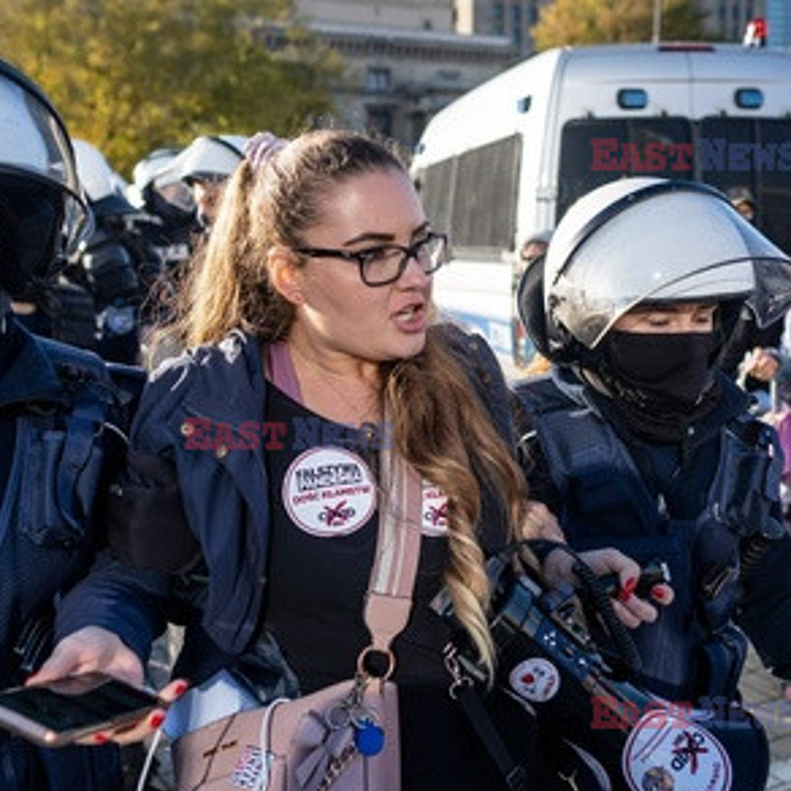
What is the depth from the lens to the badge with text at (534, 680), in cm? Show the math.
Opposite edges: (508, 680), (561, 680)
Actual size across the line of sight: about 8.5 cm
Size in the image = 561 - 508 = 53 px
Focal length: about 1080 px
Depth = focal length * actual size / size in the image = 1080 * 8.5 / 53 = 173.2 cm
